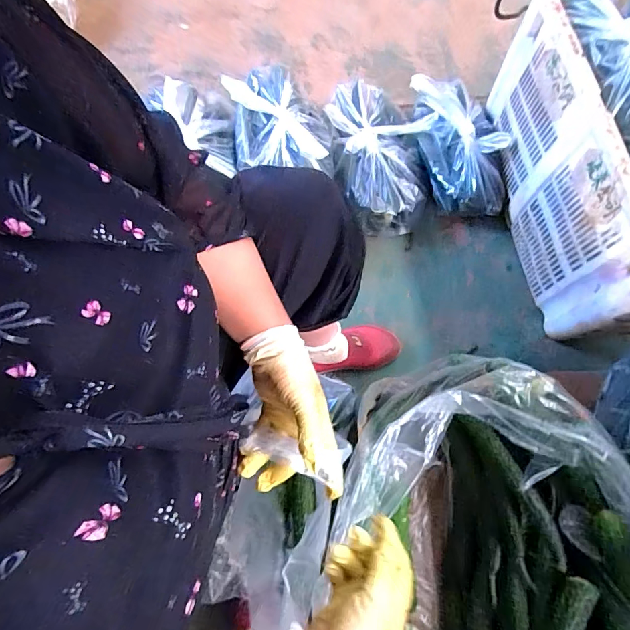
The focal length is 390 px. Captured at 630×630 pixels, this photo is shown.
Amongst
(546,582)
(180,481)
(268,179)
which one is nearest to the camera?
(180,481)

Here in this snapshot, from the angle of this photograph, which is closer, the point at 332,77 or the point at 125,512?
the point at 125,512

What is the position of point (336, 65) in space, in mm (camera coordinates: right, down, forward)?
(58, -661, 1041)

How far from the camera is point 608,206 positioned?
0.605m

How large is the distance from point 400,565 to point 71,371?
0.354m

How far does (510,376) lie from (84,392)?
1.632 feet

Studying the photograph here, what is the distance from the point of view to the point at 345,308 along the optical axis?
55.1 centimetres

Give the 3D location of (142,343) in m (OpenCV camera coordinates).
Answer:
(-0.094, 0.015, 0.213)

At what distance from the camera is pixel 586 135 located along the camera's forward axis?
0.626 meters

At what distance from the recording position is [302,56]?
1036 millimetres

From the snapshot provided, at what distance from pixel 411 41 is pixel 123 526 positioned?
4.229ft

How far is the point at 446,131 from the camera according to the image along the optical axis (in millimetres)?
871

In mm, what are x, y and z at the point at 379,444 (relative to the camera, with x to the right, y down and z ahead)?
(91, 183, 554)

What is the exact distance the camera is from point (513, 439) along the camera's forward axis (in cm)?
50.5

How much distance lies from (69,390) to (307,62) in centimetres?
111.2

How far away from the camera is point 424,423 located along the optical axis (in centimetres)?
55.8

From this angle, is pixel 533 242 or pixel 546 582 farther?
pixel 533 242

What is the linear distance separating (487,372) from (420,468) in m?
0.161

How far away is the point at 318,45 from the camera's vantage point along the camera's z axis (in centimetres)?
103.7

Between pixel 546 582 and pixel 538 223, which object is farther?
pixel 538 223

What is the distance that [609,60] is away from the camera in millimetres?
642

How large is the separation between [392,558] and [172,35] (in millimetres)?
1308

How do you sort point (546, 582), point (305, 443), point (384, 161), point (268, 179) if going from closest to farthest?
point (305, 443)
point (268, 179)
point (546, 582)
point (384, 161)
